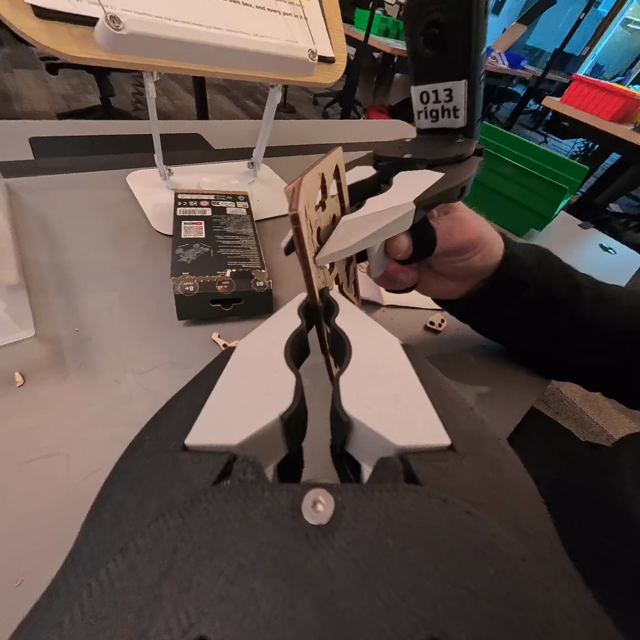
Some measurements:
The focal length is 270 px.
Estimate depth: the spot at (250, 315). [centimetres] 28.5 centimetres
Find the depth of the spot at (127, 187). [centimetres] 37.7 centimetres
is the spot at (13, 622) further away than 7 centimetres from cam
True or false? true
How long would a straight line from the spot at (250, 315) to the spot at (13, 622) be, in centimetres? 23.2 centimetres
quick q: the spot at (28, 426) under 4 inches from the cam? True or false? false
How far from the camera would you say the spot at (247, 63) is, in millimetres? 278 millimetres
